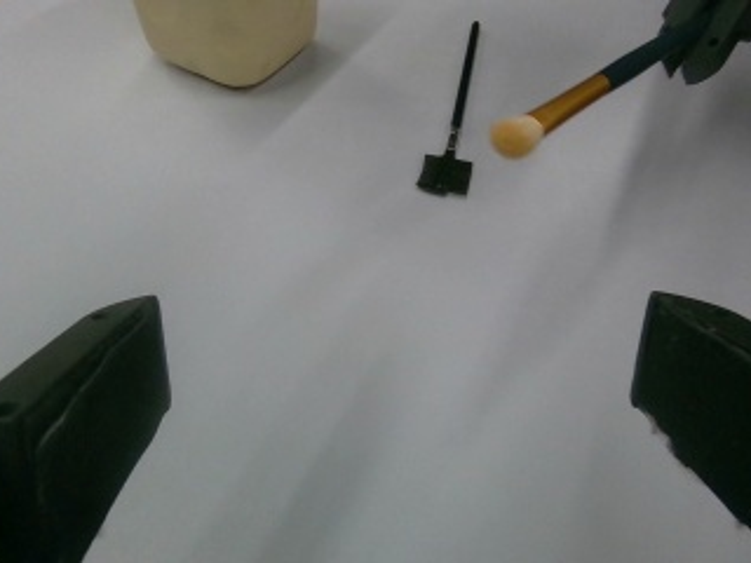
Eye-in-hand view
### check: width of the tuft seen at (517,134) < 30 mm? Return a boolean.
true

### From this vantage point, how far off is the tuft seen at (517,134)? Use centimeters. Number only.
13.0

